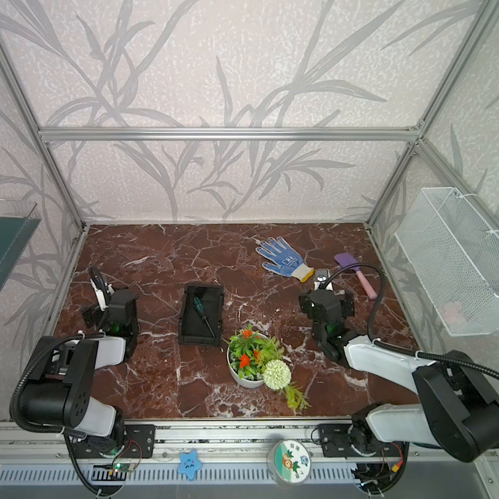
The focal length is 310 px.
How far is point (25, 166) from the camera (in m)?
0.930
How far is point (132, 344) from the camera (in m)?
0.712
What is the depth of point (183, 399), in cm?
82.0
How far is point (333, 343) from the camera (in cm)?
67.6
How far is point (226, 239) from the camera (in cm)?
119.1
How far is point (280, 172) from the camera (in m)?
1.106
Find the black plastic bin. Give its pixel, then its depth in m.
(201, 321), 0.960 m
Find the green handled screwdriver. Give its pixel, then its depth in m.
(197, 302), 0.978 m
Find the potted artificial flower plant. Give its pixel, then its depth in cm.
(256, 358), 70.0 cm
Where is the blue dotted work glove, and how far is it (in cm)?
(287, 263), 110.7 cm
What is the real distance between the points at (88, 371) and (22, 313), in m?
0.588
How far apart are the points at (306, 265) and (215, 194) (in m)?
0.433
